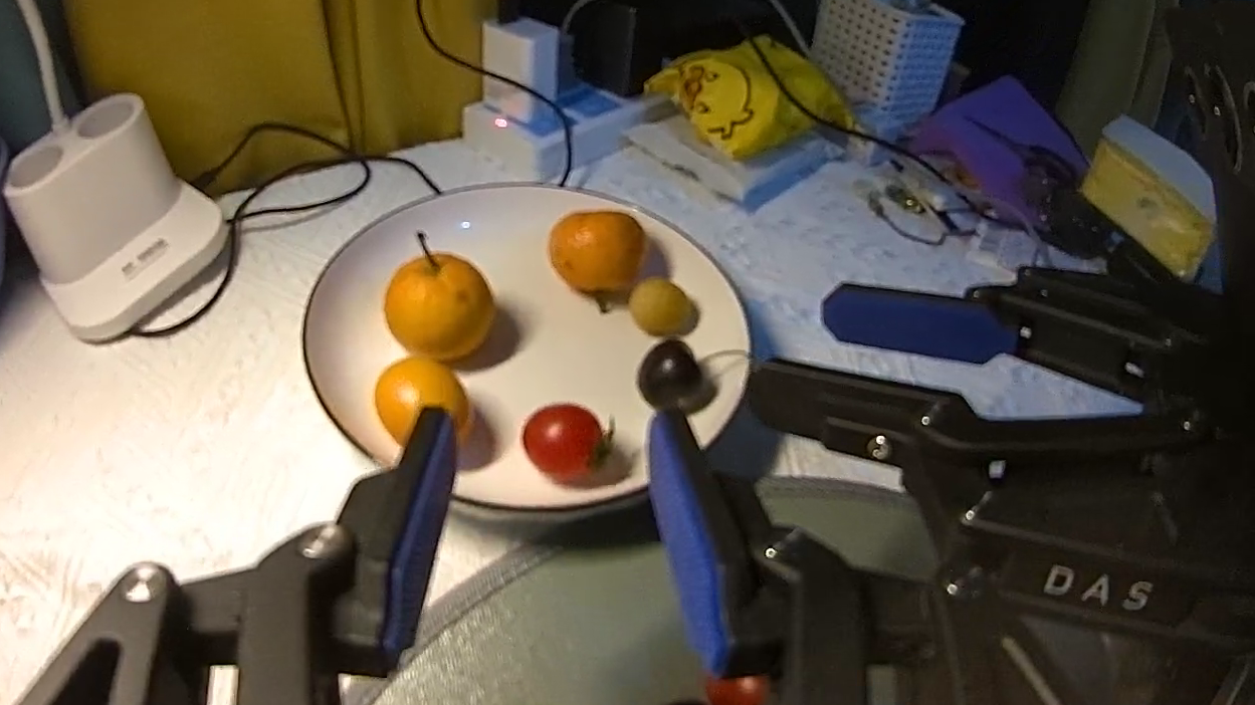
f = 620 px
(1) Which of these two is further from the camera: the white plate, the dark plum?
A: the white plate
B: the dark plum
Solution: A
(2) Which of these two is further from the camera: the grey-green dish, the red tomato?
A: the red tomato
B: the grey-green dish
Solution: A
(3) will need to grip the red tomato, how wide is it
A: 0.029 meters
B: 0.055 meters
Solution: A
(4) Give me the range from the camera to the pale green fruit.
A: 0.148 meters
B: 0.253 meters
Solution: B
